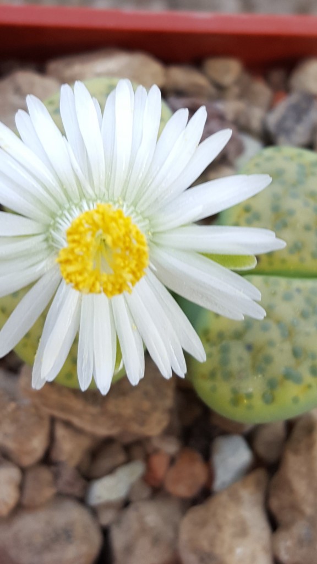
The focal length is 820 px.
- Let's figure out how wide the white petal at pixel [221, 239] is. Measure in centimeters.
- 0.3 cm or so.
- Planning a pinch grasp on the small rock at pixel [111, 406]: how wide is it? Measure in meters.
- It measures about 0.008 m.
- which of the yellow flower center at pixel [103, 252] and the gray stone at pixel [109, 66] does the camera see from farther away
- The gray stone, by depth.
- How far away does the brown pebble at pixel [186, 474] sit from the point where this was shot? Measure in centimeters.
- It's 12.9 cm away.
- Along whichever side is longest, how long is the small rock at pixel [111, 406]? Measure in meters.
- I'd guess 0.022 m.
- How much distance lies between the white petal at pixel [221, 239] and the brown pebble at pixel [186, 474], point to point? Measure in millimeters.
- I get 51 mm.
